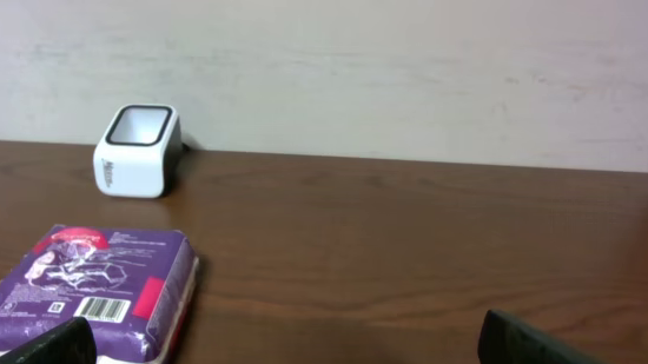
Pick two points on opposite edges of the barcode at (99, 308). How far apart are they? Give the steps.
Actual span ~ 3.2 cm
Endpoints: (78, 307), (127, 311)
Span in pixels = sqrt((127 - 78)**2 + (311 - 307)**2) = 49 px
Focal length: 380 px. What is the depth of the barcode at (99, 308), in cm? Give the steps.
Distance from the camera = focal length * actual span / span in pixels = 380 * 3.2 / 49 = 24.8 cm
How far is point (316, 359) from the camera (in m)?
0.282
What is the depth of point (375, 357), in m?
0.284
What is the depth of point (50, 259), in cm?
28.2
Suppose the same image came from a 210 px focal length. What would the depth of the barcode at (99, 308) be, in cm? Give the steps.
Distance from the camera = focal length * actual span / span in pixels = 210 * 3.2 / 49 = 13.7 cm
